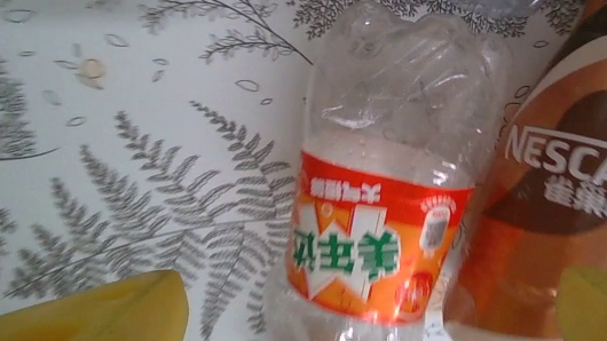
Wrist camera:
Query: After a quarter turn counterclockwise, is the brown bottle at pixel <583, 189> below or above the orange-label bottle at pixel <372, 235>? Format: JSON
Result: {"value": "above"}
Query: If the robot grabbed at the view's centre and missed the brown bottle at pixel <583, 189>, which way should the next attempt move, right or left? Format: JSON
Result: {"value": "right"}
